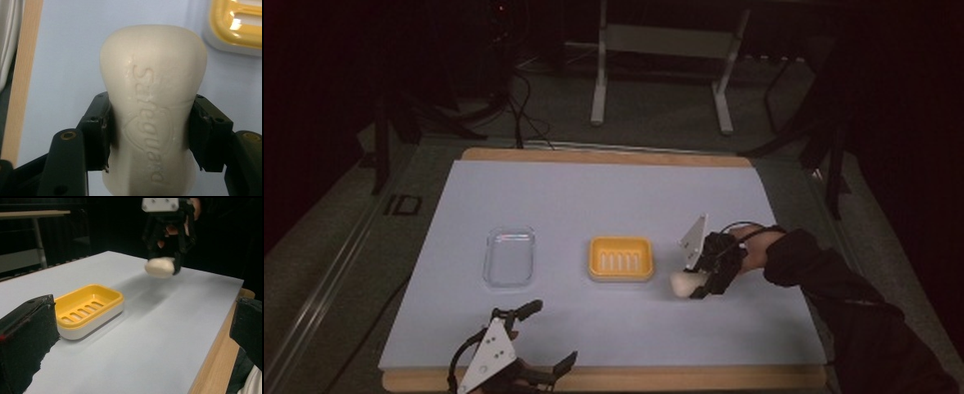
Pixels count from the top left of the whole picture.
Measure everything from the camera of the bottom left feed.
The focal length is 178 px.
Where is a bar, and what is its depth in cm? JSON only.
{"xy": [161, 267], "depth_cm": 29.8}
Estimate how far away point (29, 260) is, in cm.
168.6
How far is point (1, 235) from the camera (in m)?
1.548
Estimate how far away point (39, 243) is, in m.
1.605
